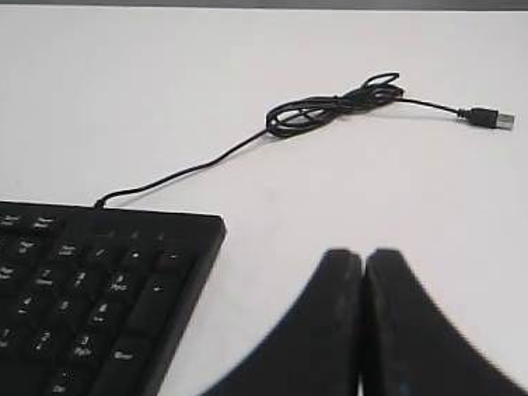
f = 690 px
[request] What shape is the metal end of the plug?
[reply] It is a small flat rectangle.
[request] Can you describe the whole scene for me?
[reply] A black keyboard, only partly in view, sits at the lower left on a plain white surface. Its black cable runs to a looped bundle and ends in a USB plug at the upper right. The dark gripper fingers show at the bottom of the picture.
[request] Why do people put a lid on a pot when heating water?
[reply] A lid keeps the heat in, so the water boils sooner.
[request] If I wanted my jaws lined up with the keyboard at pixel <48, 311>, how far would I slide sideways in metres? Just the number. Count right as positive.
[reply] -0.131
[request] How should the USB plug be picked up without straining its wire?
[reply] Grip the hard body of the plug rather than pulling on the thin wire.
[request] From the fingertips, how far forward (along the gripper axis) is the keyboard at pixel <48, 311> in metres? Just the number.
[reply] 0.155
